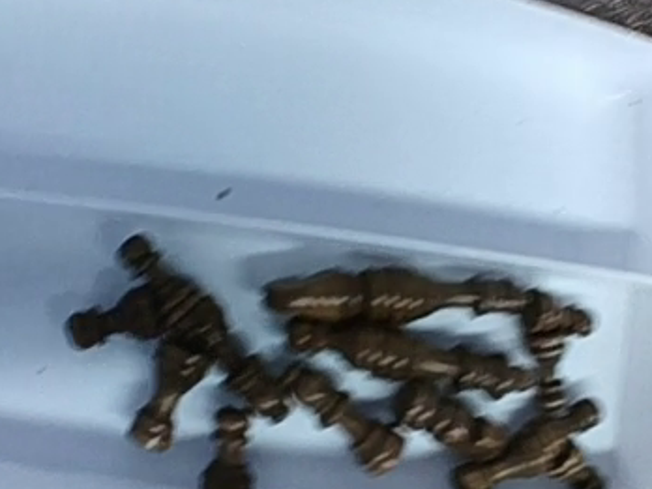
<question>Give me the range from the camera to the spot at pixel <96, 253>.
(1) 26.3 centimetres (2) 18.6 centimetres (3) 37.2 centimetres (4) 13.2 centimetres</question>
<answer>2</answer>
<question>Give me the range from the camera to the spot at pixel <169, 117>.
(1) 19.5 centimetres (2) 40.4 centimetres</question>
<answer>1</answer>
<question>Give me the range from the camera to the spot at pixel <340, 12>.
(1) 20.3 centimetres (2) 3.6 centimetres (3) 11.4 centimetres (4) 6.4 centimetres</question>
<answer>1</answer>
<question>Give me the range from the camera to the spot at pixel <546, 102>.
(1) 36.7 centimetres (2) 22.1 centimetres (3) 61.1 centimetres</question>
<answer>2</answer>
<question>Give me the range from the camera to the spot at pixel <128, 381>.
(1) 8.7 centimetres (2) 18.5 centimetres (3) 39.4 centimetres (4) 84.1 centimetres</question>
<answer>2</answer>
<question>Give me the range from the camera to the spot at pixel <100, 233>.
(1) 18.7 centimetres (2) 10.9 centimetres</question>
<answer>1</answer>
